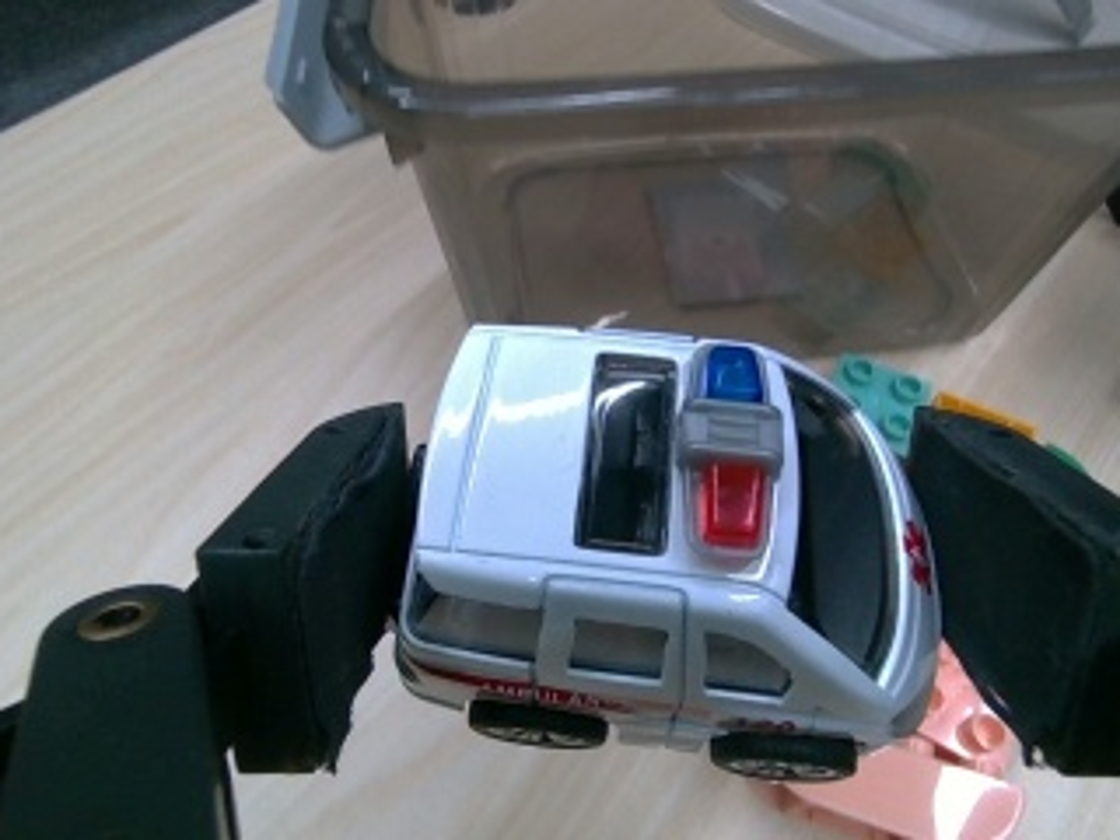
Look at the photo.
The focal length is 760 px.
Compared with the ambulance, the teal brick at (880, 386) sits to the right in the photo.
The move from the ambulance at (666, 540) to the pink brick at (922, 796) in camera left/right, up/down and forward/back is 69 millimetres to the right, 76 millimetres down and 99 millimetres forward.
Pushing the ambulance to the teal brick at (880, 386) moves it, in depth from the camera, farther
